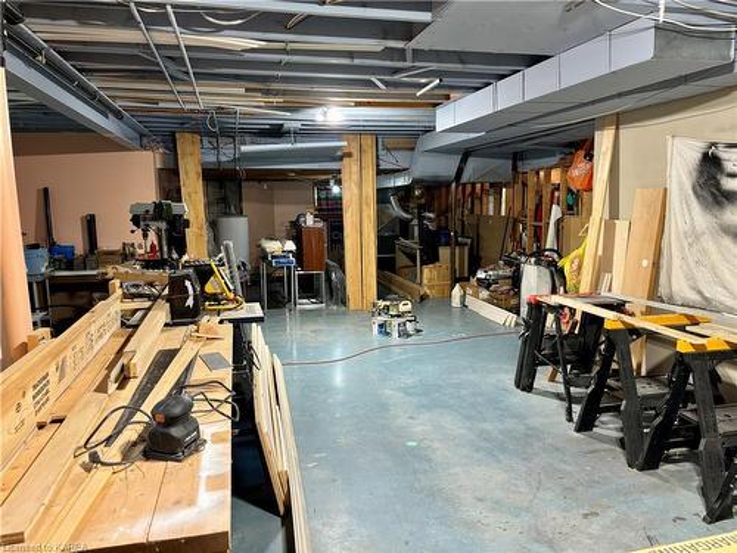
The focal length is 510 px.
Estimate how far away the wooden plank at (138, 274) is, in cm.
337.9
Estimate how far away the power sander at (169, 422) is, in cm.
140.3
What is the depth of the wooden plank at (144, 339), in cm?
216.6
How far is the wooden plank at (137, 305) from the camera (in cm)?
305.3
